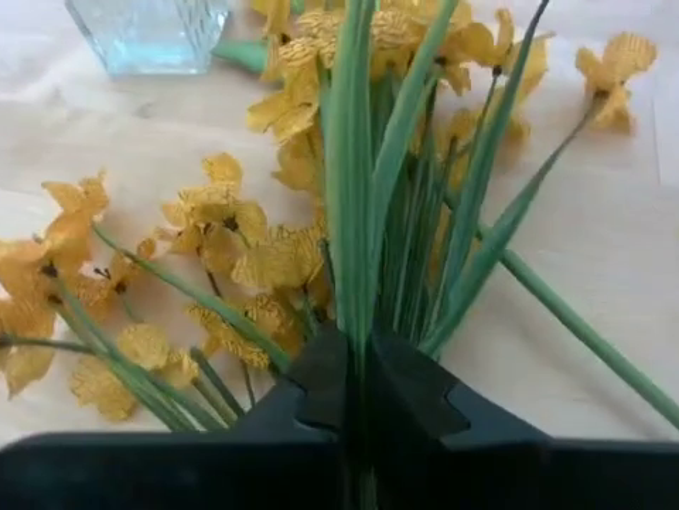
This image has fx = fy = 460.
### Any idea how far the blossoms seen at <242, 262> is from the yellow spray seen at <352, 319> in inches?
1.6 inches

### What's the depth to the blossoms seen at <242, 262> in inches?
5.1 inches

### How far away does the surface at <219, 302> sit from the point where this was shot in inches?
5.3 inches

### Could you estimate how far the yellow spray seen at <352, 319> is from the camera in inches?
4.1 inches

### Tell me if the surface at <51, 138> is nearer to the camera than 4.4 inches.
nope

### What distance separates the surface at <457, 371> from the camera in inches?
5.6 inches

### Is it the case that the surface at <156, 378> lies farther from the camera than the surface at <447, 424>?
yep

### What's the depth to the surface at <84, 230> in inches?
5.7 inches

